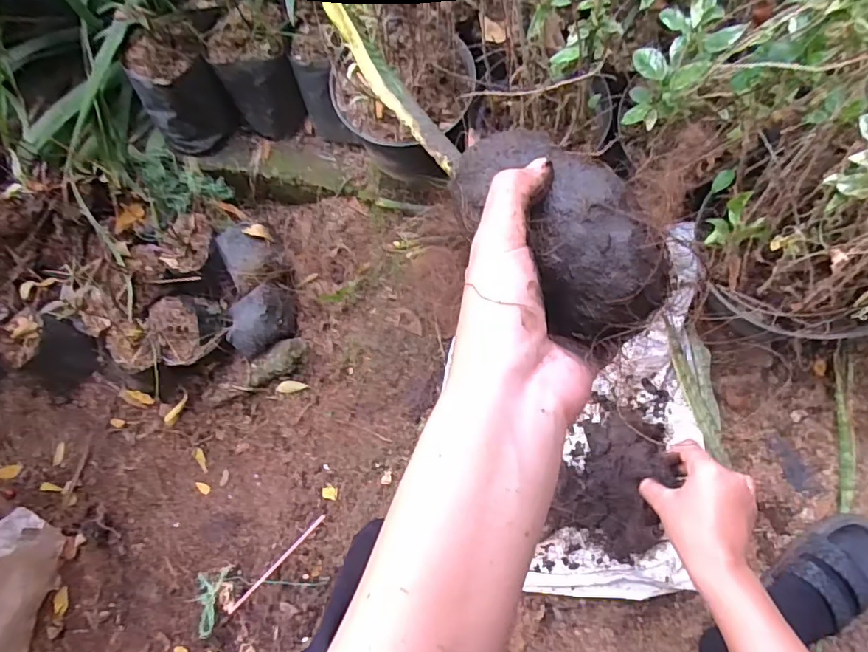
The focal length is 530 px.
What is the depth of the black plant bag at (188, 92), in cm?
83.4
